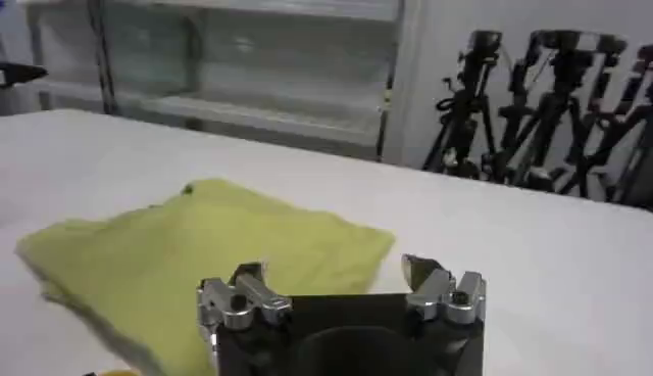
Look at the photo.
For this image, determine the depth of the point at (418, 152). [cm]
156.8
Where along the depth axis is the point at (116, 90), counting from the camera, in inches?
46.3
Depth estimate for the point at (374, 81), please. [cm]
135.8
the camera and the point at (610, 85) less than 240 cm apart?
Yes
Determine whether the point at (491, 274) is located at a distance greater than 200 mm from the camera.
Yes
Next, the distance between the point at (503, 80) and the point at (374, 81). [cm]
53.9
